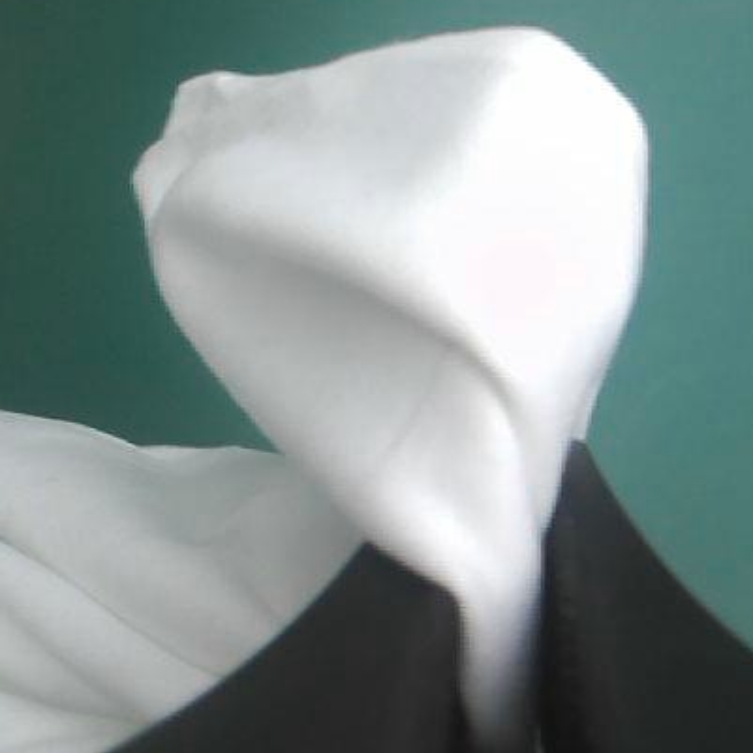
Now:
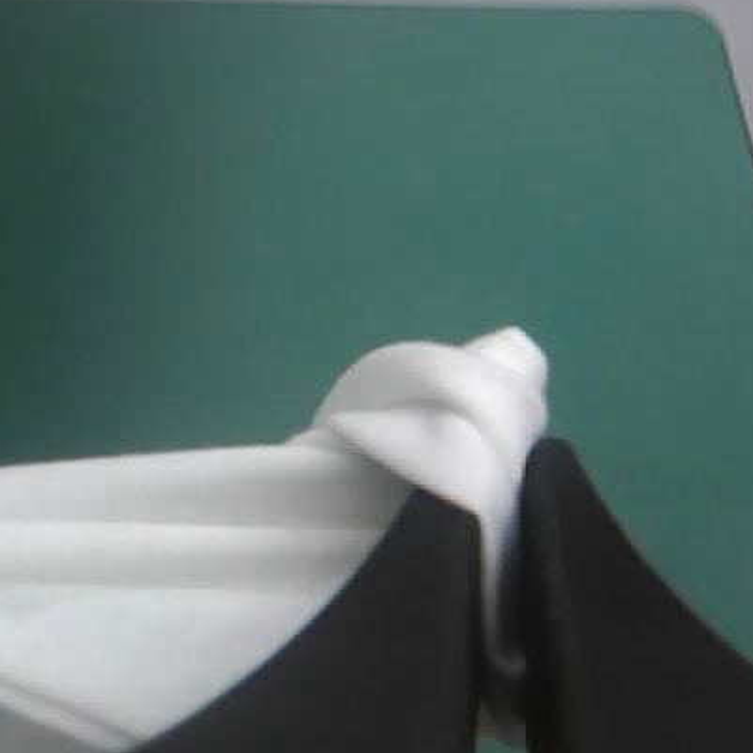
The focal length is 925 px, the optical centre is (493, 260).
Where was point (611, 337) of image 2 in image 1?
out of view
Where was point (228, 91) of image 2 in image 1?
out of view
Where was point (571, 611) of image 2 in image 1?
on the gripper
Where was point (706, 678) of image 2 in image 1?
on the gripper
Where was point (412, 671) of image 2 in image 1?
on the gripper
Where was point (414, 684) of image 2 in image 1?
on the gripper
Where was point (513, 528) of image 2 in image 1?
on the gripper
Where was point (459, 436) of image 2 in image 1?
moved
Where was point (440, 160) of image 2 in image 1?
out of view
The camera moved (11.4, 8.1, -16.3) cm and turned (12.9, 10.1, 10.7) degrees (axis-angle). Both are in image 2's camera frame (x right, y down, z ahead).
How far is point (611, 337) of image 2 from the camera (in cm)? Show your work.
In image 1: out of view, so can't triangulate
Depth by eye ≈ 56.6 cm
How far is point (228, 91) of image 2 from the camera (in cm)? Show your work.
In image 1: out of view, so can't triangulate
Depth by eye ≈ 61.1 cm
